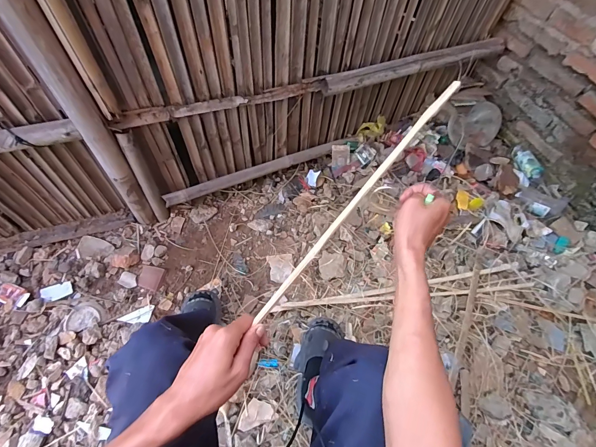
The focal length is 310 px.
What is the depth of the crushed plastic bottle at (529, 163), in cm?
123.1
